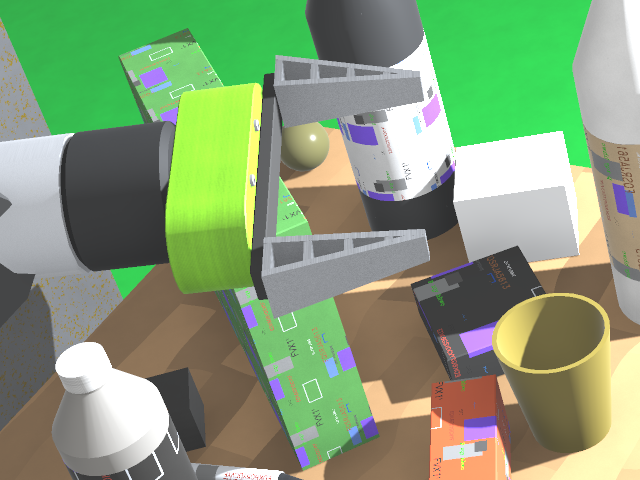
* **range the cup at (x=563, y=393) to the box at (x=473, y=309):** 13.8 cm
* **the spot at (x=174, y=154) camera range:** 68.1 cm
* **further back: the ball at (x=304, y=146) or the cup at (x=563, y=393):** The ball
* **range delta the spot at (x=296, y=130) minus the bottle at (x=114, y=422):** 33.8 cm
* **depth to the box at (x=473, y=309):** 108.2 cm
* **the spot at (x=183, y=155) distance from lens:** 68.0 cm
